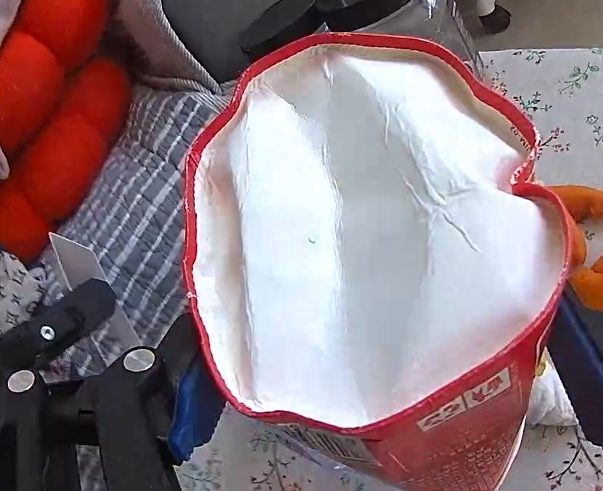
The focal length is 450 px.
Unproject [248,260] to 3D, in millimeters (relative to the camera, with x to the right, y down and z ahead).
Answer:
(-11, 3, 96)

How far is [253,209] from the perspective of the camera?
0.326 ft

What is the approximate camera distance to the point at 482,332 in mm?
77

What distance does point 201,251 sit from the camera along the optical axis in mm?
101

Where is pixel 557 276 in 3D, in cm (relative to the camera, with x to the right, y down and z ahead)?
(4.9, 0.8, 7.7)

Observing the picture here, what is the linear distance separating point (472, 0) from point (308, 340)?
3.526ft

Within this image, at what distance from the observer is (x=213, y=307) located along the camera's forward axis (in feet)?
0.315

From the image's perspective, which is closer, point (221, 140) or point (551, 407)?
point (221, 140)

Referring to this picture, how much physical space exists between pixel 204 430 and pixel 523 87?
382 mm

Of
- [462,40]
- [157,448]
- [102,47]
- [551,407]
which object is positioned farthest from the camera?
[102,47]

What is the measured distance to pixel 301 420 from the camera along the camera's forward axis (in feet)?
0.262

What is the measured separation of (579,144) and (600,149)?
18 mm

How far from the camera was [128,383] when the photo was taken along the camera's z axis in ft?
0.266

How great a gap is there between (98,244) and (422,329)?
1.311ft

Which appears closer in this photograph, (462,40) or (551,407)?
(551,407)

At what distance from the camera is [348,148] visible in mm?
100

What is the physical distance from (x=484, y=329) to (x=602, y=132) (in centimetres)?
29.2

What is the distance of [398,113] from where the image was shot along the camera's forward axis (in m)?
0.095

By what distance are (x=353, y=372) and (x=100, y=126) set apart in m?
0.499

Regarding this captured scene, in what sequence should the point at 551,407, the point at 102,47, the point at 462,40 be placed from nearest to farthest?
the point at 551,407
the point at 462,40
the point at 102,47

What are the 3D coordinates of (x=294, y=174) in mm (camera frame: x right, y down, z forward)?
(-2, -16, 102)

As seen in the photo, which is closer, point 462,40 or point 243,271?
point 243,271

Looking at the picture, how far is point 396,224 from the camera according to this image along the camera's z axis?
3.53 inches
